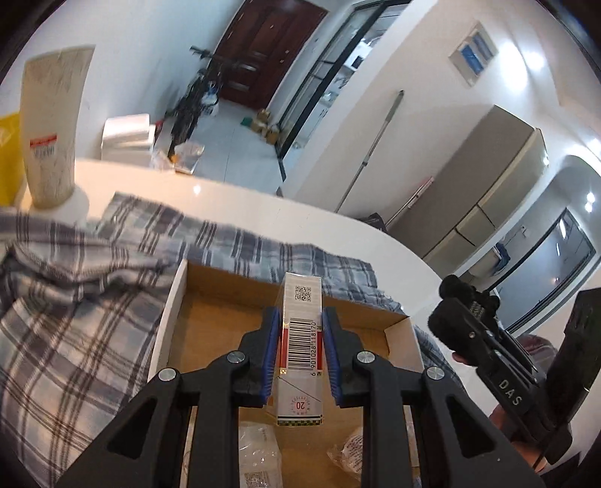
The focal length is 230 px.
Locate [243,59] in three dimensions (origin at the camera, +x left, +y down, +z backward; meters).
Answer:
(0.846, -2.914, -2.489)

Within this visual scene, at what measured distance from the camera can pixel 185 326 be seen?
15.4cm

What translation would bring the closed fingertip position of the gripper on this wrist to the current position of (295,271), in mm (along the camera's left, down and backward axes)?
(5, -14, -130)

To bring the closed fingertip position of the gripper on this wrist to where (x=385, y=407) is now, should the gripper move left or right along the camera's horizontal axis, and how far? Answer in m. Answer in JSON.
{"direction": "right", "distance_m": 0.023}

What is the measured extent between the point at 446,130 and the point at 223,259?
68.85 inches

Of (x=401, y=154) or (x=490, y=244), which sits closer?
(x=401, y=154)

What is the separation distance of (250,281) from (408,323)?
0.178 m

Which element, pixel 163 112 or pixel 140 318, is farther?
pixel 163 112

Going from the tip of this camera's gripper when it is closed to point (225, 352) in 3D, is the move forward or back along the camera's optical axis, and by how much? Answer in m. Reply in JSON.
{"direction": "forward", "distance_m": 0.027}

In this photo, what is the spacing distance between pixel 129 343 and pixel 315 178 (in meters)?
1.416

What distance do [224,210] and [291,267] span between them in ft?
0.358

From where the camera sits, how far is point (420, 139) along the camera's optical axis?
1278mm

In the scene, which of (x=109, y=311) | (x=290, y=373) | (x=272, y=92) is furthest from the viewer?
(x=272, y=92)

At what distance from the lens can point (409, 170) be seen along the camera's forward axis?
57.87 inches

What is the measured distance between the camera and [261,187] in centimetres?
180.1

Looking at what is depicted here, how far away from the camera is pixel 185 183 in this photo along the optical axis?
26.9 centimetres

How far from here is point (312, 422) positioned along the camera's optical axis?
3.13 inches

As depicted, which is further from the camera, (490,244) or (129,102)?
(490,244)

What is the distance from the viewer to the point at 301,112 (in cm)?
205.3

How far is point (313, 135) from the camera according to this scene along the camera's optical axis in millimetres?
1462

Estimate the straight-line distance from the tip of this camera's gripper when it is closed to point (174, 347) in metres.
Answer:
0.096

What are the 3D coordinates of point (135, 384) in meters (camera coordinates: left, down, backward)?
(0.111, 0.089, -0.107)

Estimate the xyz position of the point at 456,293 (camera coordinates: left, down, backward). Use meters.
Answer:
(-0.130, 0.034, -0.158)

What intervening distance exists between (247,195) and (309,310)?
0.246 metres

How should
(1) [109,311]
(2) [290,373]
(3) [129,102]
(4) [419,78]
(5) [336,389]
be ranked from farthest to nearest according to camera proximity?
(4) [419,78]
(3) [129,102]
(1) [109,311]
(2) [290,373]
(5) [336,389]

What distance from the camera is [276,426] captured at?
5.34 inches

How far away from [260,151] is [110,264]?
2.398 meters
